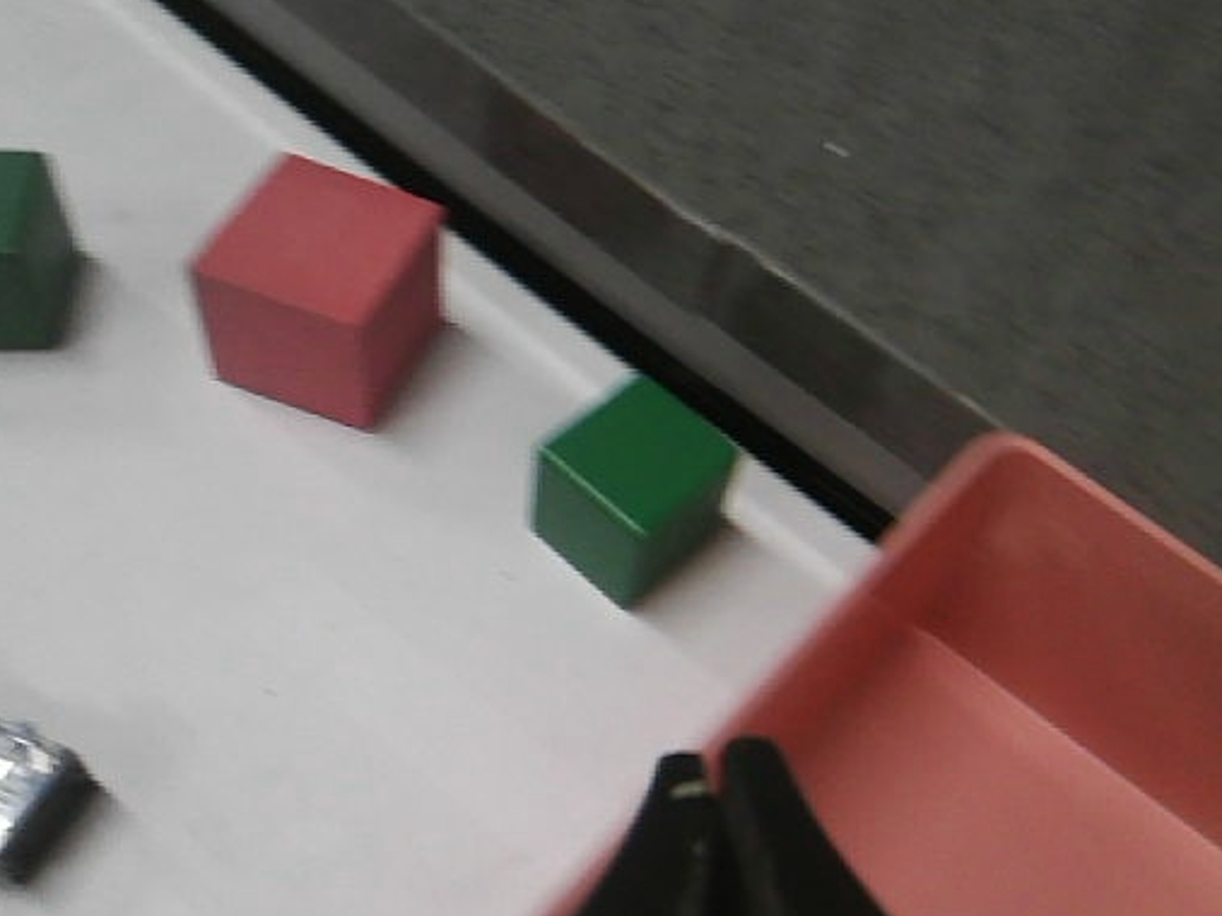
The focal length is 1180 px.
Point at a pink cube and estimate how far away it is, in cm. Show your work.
Pixel: (316, 283)
Endpoints: (203, 249), (437, 327)
Apparent size = sqrt((437 - 203)^2 + (327 - 249)^2) = 247 px
Real size ≈ 8.3 cm
Distance = focal length * real size / apparent size = 1180 * 8.3 / 247 = 39.7 cm
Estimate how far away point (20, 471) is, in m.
0.387
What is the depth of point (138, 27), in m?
0.487
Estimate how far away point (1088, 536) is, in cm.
33.5
